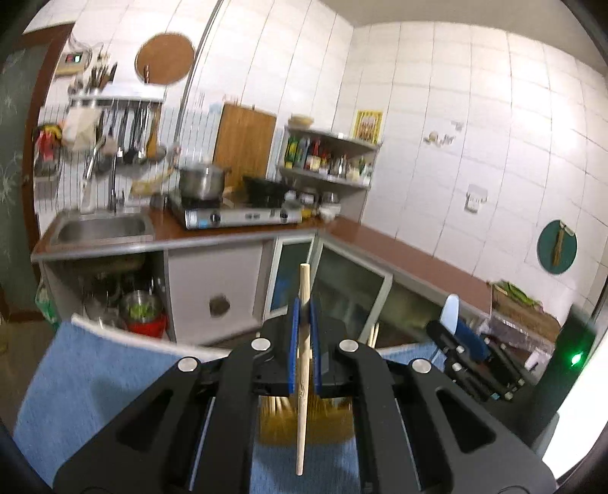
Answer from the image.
Camera distance of the gas stove @ (235, 216)? [inches] Just the number.
=> 43.1
Need to know the nearer one: the pot @ (201, 182) or the spoon @ (450, 314).
=> spoon
Say how much deeper the spice shelf @ (326, 160) sits than the brown L-shaped counter @ (398, 251). [inches] Just the number.
=> 14.8
